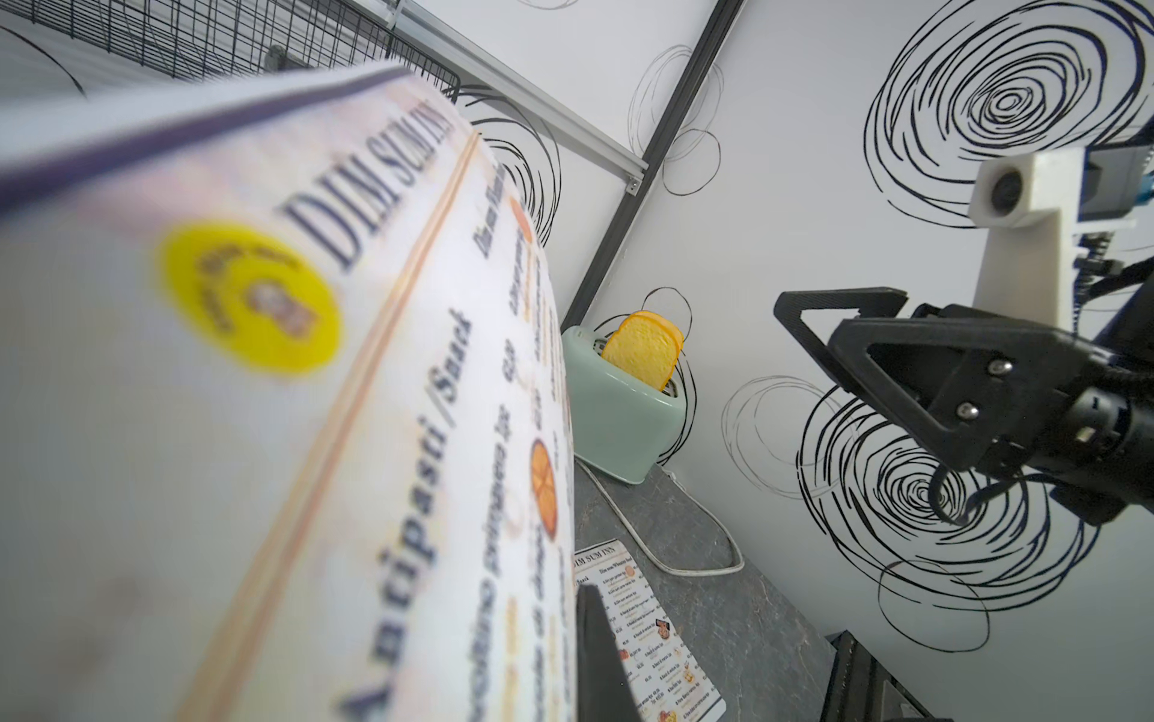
Prompt: Set the gripper width for the bread slice: how wide is it?
[1] 91.3 centimetres
[2] 43.7 centimetres
[3] 20.9 centimetres
[4] 10.0 centimetres
Response: [4]

Prompt: Given the bread slice and the menu at (x=675, y=693), return the one closer to the camera.
[1] the bread slice
[2] the menu
Response: [2]

Prompt: Please determine how far apart the bread slice at (x=643, y=347) and the menu at (x=675, y=693) are.
[1] 19.4 centimetres
[2] 39.6 centimetres
Response: [2]

